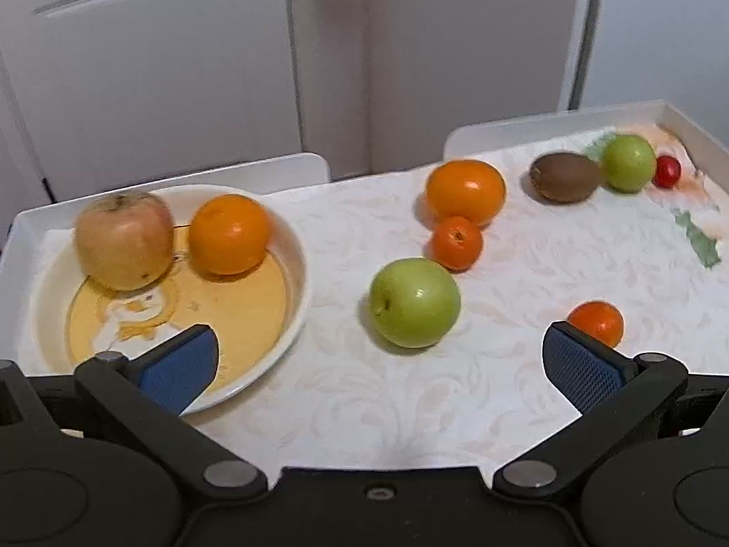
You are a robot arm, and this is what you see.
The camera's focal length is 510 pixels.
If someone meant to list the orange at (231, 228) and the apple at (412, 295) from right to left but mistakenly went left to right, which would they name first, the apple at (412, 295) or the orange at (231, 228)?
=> the orange
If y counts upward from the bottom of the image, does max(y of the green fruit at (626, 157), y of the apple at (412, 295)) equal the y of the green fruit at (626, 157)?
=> yes
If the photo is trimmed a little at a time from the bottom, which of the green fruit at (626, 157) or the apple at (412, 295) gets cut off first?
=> the apple
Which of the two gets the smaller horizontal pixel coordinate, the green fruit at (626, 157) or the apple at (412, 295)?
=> the apple
